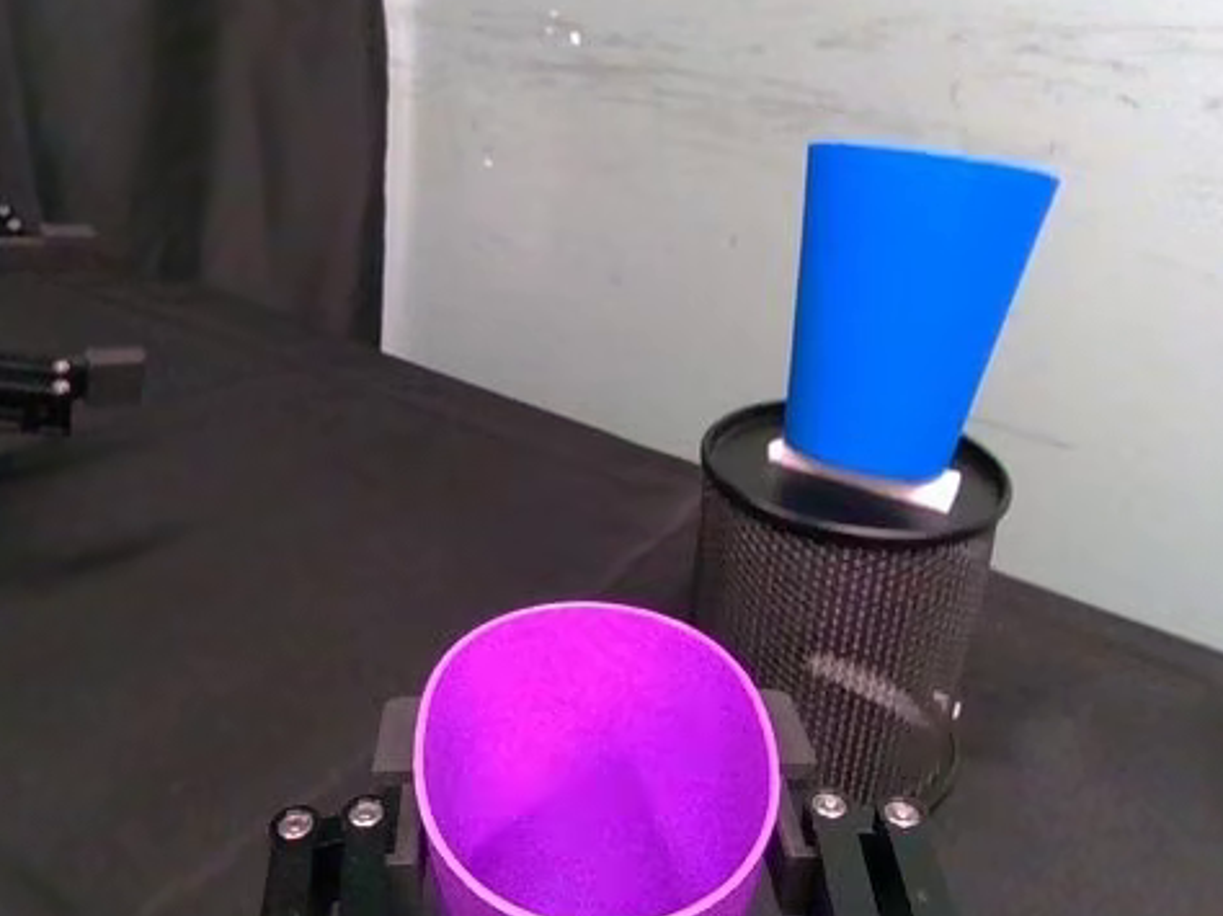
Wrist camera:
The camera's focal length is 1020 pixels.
[request] Measure the width of the blue cup at (917, 241) from the image.
A) 4.9 cm
B) 2.9 cm
[reply] A
[request] wondering how long the blue cup at (917, 241) is
A) 8.2 cm
B) 13.5 cm
[reply] A
[request] how far the purple cup at (597, 749) from the blue cup at (917, 241)
A) 44.4 cm
B) 14.8 cm
C) 76.9 cm
D) 25.7 cm
[reply] B
[request] What depth does the camera see the blue cup at (917, 241) at?
A) 24.4 cm
B) 38.0 cm
[reply] A
[request] The purple cup at (597, 749) is how far from the camera?
A) 2.0 cm
B) 8.3 cm
C) 16.9 cm
D) 4.1 cm
[reply] C
